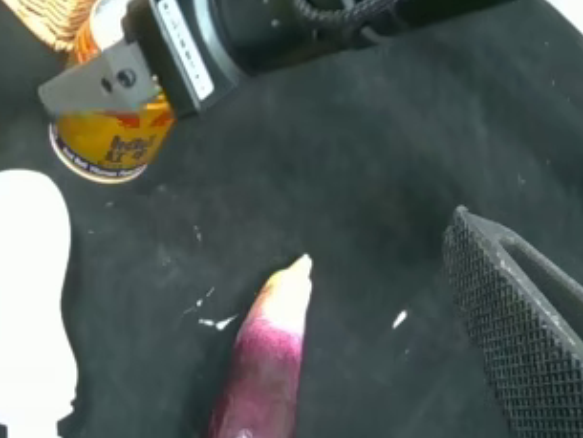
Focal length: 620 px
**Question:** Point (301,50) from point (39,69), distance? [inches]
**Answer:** 7.6 in

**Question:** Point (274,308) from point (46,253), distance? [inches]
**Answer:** 4.8 in

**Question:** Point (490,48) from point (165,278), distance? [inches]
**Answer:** 17.3 in

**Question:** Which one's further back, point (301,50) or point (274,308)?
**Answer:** point (274,308)

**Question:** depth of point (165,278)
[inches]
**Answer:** 13.2 in

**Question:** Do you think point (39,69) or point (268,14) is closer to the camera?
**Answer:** point (268,14)

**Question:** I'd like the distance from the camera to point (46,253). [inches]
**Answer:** 11.1 in

